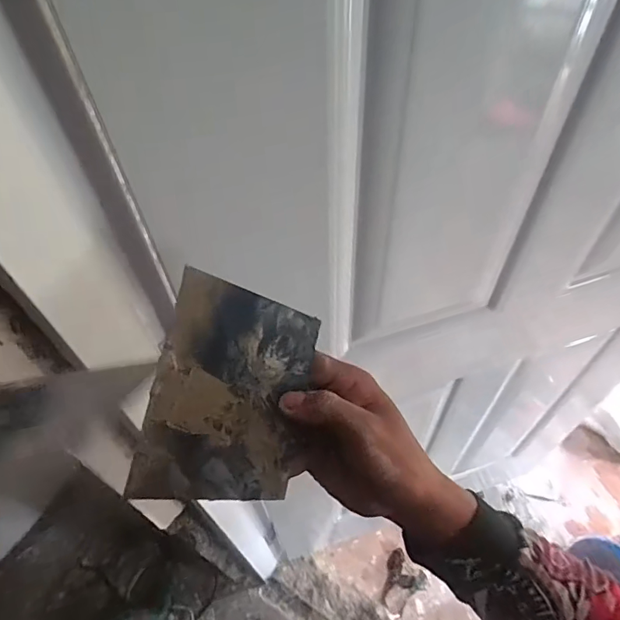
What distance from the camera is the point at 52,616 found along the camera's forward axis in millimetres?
1201

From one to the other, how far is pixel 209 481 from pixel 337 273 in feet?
0.69

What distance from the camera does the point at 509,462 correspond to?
1646 mm

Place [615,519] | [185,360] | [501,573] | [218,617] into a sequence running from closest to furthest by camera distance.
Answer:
[185,360]
[501,573]
[218,617]
[615,519]

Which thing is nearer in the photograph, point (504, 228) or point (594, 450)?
point (504, 228)

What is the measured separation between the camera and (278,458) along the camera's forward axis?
299 millimetres

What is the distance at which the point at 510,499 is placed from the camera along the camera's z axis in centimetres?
157.7

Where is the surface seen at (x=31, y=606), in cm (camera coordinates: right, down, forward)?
(-75.5, 80.4, 121.3)

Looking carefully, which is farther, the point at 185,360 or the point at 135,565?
the point at 135,565

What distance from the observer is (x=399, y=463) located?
0.28 metres

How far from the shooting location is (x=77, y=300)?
1.069 feet

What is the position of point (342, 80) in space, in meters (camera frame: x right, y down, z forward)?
(0.021, -0.146, 0.284)

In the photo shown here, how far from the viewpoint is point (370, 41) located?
0.27 metres

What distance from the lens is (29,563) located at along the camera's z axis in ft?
4.12

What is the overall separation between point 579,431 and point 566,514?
0.30m

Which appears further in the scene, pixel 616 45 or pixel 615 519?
pixel 615 519

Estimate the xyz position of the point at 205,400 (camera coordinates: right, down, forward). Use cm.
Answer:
(-6.8, 5.8, 28.9)

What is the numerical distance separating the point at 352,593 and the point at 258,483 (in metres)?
1.18

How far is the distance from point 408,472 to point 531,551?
5.04 inches

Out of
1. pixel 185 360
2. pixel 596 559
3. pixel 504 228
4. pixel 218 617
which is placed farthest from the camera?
pixel 596 559

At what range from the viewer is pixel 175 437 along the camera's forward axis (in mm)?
281

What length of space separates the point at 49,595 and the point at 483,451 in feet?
4.74

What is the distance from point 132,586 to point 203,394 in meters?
1.26
